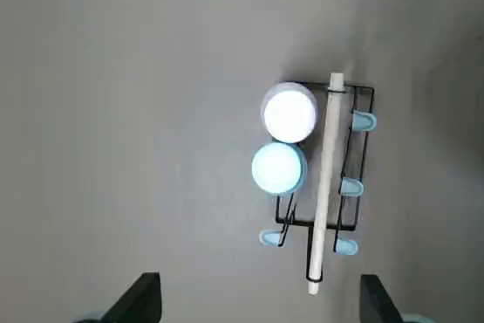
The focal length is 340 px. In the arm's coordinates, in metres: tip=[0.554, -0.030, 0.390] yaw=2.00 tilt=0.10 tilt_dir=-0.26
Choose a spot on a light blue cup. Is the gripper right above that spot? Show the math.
Light blue cup: at (280, 164)
Spot straight below the gripper: (289, 172)
Gap right in the picture ≈ -0.011 m
Gap up in the picture ≈ 0.009 m
Picture right, in the arm's axes = (cos(yaw), sin(yaw)) = (cos(2.00), sin(2.00)) = (-0.416, 0.909)
Picture up, in the arm's axes = (-sin(yaw), cos(yaw)) = (-0.909, -0.416)
Move = gap right · picture right + gap up · picture up = -0.011 · (-0.416, 0.909) + 0.009 · (-0.909, -0.416) = (-0.004, -0.014) m
Target = tip + move = (0.554, -0.030) + (-0.004, -0.014) = (0.550, -0.044) m
Length of the move = √((-0.004)² + (-0.014)²) = 0.015 m
Lined up (within 0.02 m)? 0.015 < 0.02, so yes
